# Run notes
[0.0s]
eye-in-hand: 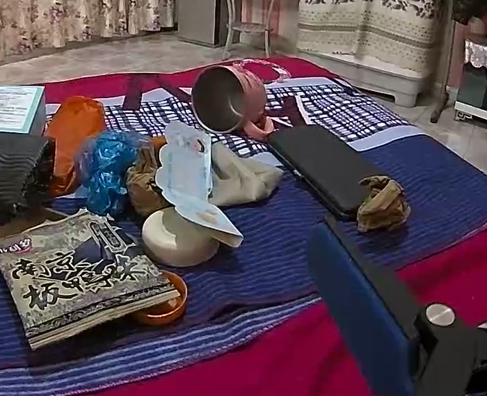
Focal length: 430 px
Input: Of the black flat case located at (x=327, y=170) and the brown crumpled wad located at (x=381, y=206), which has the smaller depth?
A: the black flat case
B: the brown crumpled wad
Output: B
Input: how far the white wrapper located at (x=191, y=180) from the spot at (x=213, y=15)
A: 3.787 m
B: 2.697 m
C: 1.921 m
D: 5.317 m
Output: B
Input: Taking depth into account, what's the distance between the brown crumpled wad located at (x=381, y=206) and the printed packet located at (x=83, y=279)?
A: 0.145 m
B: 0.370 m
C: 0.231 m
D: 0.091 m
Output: C
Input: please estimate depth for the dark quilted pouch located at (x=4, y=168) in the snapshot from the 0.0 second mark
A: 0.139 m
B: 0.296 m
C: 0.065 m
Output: B
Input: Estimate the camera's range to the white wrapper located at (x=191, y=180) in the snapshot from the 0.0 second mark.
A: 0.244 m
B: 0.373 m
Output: B
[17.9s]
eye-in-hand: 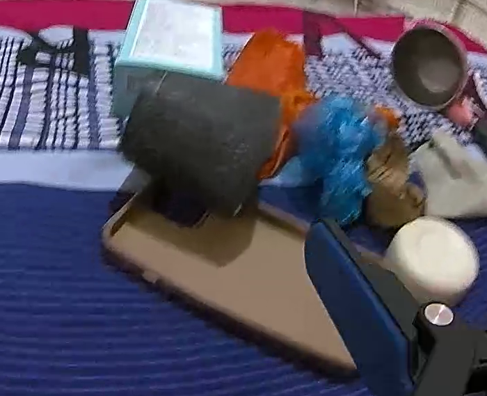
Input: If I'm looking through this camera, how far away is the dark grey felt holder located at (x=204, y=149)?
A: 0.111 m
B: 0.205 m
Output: B
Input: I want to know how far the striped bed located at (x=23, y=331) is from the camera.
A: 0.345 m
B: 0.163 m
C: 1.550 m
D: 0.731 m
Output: B
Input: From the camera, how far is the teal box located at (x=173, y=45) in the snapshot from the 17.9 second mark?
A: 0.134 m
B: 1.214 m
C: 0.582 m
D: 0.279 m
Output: D
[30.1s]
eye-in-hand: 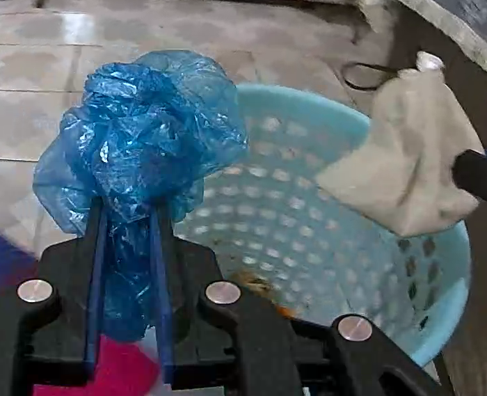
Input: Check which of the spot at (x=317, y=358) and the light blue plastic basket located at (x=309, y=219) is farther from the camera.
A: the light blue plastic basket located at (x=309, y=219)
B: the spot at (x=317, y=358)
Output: A
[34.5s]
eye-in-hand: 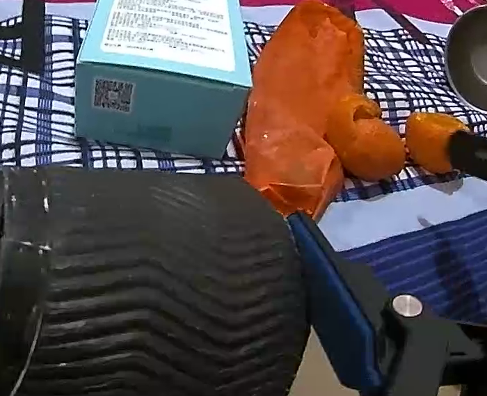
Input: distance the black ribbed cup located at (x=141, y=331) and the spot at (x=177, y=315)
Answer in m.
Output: 0.008 m
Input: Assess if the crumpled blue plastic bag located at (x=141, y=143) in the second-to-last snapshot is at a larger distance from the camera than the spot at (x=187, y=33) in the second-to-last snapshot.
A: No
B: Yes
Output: A
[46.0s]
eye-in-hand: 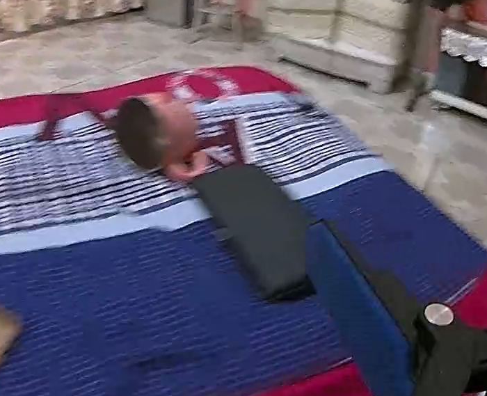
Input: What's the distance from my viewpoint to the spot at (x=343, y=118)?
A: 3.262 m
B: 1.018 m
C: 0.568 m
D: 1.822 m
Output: D
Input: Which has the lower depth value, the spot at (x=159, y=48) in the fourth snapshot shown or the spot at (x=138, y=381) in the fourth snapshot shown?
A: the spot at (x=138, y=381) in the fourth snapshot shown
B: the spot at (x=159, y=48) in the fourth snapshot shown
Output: A
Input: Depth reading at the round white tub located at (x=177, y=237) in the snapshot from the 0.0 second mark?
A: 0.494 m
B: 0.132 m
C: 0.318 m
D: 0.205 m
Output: C
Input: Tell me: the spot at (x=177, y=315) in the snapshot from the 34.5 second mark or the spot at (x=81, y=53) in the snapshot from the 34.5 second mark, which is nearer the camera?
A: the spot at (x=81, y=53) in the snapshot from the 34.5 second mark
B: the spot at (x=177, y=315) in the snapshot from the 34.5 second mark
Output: B
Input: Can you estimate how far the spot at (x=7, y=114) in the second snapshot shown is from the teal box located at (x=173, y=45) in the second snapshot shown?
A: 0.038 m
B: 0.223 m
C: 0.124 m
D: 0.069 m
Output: C
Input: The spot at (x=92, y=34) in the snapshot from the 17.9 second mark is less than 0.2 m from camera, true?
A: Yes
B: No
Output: B
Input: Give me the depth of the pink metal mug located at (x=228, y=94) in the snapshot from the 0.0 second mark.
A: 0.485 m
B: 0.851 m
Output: A
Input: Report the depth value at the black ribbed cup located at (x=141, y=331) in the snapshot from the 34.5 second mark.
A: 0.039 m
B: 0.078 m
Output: B
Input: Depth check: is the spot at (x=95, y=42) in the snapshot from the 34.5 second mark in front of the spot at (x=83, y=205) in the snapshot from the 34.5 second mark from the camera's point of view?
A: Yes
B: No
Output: B
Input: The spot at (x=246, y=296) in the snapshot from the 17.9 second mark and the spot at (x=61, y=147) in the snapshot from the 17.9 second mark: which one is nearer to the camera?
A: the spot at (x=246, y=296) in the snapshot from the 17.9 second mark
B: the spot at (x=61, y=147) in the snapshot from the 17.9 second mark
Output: A
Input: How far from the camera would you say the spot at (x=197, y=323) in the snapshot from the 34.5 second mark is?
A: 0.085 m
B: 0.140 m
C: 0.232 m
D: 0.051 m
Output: A
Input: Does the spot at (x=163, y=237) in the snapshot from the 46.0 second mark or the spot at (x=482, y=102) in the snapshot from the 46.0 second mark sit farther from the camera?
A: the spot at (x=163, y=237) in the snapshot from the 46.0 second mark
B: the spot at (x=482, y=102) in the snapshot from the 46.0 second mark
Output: B
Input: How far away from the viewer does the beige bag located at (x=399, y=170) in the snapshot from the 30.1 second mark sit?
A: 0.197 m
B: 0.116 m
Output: A
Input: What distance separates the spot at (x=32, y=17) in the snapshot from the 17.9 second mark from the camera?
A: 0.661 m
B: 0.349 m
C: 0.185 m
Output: B
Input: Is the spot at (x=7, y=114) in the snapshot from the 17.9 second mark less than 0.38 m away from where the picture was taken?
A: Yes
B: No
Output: A
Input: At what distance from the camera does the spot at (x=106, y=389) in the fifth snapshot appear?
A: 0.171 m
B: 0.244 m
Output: B
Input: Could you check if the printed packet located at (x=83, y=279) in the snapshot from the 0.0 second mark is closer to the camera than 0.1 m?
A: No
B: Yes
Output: A
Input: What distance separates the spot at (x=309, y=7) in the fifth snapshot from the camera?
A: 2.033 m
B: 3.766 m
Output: A
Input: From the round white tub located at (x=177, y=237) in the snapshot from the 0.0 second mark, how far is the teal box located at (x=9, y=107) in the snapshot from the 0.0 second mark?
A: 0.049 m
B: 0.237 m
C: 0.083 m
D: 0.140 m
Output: B
